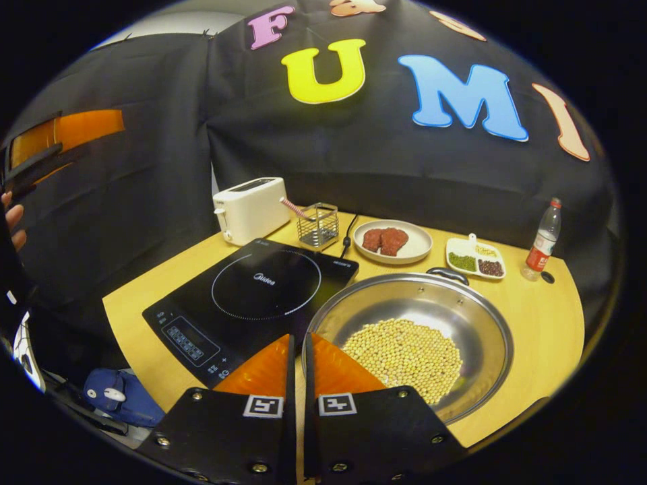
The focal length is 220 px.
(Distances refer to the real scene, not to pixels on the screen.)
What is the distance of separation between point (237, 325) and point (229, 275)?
0.138 metres

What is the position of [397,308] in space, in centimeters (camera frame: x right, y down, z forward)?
(11.8, 11.4, 31.1)

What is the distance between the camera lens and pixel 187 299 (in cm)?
30.4

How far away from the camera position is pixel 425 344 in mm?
255

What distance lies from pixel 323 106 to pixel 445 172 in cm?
43.8

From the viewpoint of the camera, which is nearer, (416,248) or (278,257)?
(278,257)

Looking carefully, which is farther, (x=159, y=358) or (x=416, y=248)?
(x=416, y=248)

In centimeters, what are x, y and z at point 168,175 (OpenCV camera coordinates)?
(-74.7, -38.7, 81.5)

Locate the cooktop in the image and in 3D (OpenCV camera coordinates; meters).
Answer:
(251, 296), at (-0.115, 0.099, 0.323)

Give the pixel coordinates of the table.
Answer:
(536, 316)

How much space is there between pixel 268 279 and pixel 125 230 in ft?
2.985

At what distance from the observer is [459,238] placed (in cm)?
56.8

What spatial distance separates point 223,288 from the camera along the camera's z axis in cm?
33.7

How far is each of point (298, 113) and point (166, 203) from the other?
79.3 centimetres

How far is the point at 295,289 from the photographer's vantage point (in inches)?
13.46

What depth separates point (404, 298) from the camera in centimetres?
31.5

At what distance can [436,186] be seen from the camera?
558 mm

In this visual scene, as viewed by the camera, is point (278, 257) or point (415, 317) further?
point (278, 257)

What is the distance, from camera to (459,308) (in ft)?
0.899

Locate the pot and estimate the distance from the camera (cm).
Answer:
(408, 337), 27.2 cm
